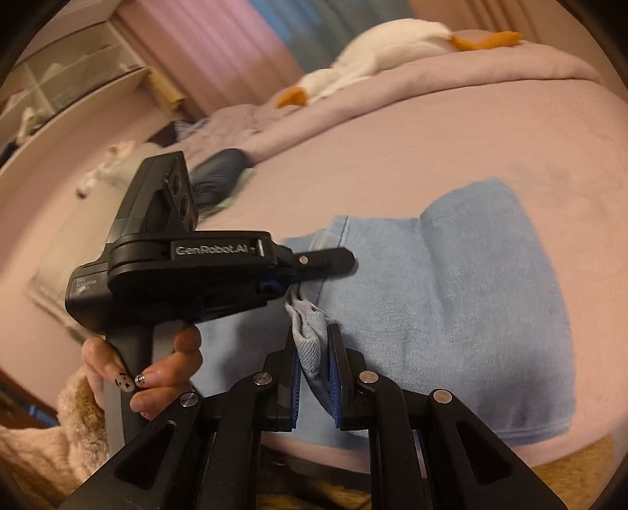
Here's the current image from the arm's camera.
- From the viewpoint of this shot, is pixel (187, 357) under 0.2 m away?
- yes
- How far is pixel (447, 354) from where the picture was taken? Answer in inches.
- Roughly 4.2 in.
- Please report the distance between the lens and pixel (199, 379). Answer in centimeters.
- Looks like 18.8 cm.
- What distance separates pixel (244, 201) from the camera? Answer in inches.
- I'd estimate 22.0 in.
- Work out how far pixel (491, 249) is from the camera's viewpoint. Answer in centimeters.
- That's 11.6 cm.
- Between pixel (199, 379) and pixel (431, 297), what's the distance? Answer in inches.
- It's about 7.9 in.
